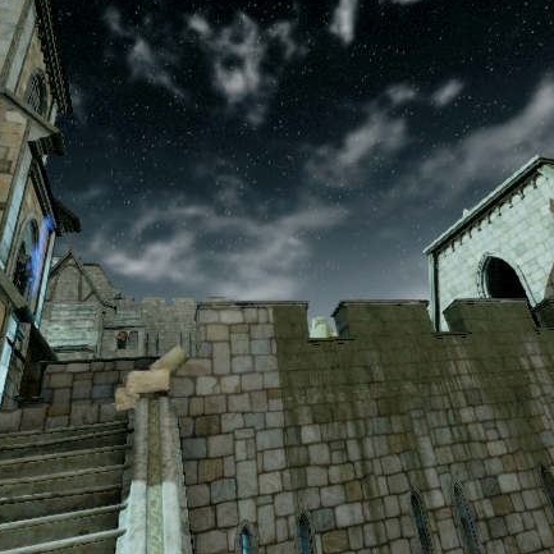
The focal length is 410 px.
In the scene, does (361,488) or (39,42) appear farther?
(39,42)

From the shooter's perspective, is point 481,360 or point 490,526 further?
point 481,360

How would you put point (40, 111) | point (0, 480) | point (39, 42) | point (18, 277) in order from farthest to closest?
point (40, 111) → point (39, 42) → point (18, 277) → point (0, 480)

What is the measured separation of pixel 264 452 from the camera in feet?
25.1

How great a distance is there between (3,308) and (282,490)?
6472mm

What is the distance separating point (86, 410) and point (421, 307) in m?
7.30

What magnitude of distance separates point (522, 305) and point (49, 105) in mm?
17740

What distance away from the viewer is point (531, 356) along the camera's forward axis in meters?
10.2

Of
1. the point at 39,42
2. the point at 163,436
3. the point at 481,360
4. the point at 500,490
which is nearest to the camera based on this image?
the point at 163,436

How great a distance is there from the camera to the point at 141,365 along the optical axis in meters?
11.1

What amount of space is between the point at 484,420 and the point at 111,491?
294 inches

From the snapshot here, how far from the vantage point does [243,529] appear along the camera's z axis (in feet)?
23.4

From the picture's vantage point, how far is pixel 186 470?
285 inches

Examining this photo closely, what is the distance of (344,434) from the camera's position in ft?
26.8

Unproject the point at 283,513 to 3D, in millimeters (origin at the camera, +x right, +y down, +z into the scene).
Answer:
(143, 3880, 7348)

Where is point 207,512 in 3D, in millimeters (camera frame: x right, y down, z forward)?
(-1062, 3678, 7074)

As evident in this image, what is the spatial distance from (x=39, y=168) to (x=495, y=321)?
12761mm

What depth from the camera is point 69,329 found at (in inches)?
1463

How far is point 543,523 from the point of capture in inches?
335

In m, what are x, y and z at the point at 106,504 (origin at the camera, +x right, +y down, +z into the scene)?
(-2.07, 2.75, 5.54)

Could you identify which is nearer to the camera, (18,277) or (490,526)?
(490,526)

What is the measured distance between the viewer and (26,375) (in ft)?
39.6

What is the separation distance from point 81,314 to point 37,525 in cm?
3716
